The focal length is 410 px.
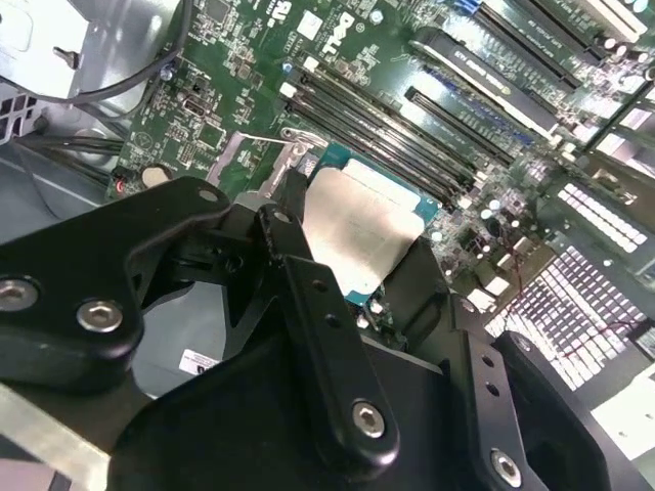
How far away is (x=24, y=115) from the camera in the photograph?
0.273 m

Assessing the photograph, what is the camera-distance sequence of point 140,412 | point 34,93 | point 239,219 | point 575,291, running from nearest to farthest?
1. point 140,412
2. point 239,219
3. point 34,93
4. point 575,291

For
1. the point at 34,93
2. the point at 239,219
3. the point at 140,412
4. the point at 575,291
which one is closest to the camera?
the point at 140,412

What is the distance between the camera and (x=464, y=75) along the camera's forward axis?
20.3cm

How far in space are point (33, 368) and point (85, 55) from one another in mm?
189

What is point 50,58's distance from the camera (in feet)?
0.610

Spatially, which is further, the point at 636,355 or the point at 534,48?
the point at 534,48

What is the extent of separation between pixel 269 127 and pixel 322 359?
0.797ft

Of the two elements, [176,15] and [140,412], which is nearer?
[140,412]

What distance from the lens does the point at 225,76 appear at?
268mm

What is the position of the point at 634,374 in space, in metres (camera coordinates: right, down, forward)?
(0.155, 0.066, 0.201)

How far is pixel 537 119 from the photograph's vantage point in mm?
214

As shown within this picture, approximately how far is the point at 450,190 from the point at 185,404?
0.276m

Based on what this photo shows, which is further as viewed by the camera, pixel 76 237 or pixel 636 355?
pixel 636 355

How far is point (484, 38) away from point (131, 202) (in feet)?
0.829

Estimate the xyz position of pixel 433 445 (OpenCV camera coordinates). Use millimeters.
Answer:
(19, 36, 72)

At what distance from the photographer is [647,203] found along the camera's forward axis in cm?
23.0

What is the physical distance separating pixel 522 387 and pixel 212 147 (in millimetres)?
254

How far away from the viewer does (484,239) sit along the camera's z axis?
328 mm

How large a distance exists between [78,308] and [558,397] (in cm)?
10.2

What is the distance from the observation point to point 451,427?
0.077 meters

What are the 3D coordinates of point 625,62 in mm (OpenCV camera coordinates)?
(197, -119, 263)

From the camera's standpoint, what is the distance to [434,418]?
3.07 inches
